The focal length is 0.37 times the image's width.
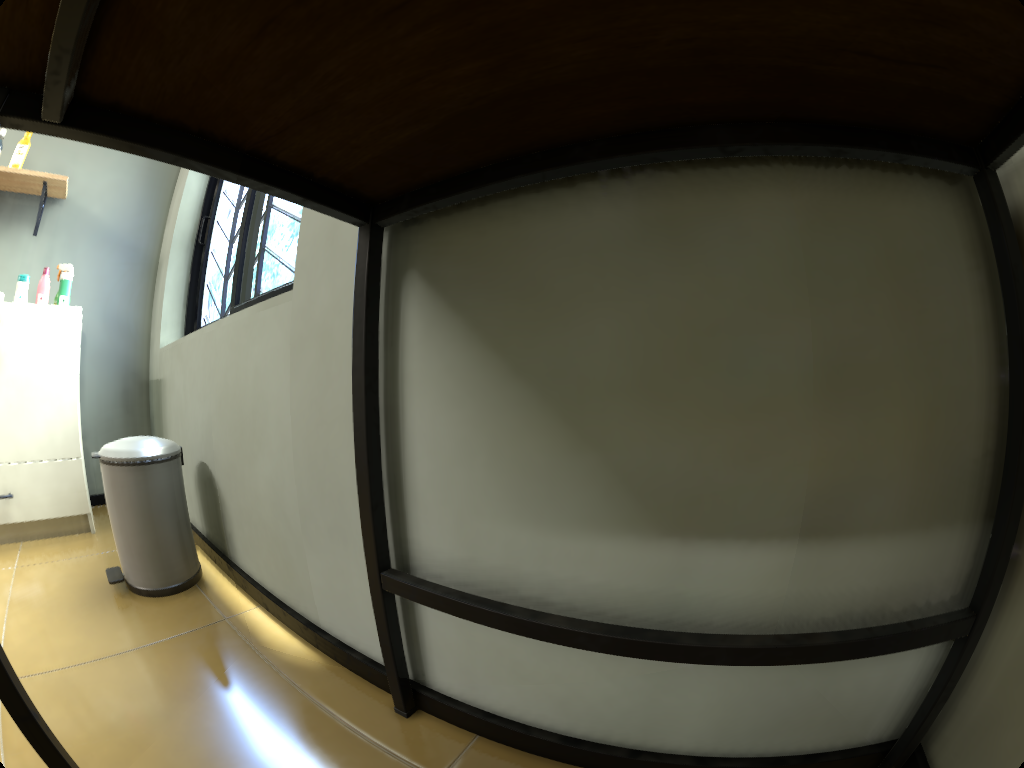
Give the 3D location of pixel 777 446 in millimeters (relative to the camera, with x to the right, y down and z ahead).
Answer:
(227, 53, 270)

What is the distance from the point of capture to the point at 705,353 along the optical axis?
0.985 feet

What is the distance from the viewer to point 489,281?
394 millimetres

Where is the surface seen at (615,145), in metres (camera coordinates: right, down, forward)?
(0.092, -0.212, 0.287)

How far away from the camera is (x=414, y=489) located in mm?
442

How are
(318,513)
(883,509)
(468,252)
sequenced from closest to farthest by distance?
(883,509)
(468,252)
(318,513)

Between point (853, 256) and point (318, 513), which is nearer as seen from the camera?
point (853, 256)

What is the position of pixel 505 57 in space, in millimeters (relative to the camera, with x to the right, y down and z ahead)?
(-4, -223, 195)

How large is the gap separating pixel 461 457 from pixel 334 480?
240mm

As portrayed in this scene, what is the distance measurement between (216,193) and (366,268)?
157.9cm

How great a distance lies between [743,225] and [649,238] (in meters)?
0.09

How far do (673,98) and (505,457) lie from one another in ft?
1.20

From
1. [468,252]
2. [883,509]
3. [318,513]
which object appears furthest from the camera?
[318,513]

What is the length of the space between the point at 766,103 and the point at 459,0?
24.3 cm

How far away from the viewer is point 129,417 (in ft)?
3.69

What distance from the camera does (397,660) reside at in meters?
0.42

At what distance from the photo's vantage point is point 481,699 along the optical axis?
16.00 inches

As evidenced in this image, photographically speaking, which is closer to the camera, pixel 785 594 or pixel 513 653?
pixel 785 594

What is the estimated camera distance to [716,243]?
292mm

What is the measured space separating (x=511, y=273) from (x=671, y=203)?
0.17 m

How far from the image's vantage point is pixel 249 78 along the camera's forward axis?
166 mm

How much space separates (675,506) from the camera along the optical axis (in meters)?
0.31
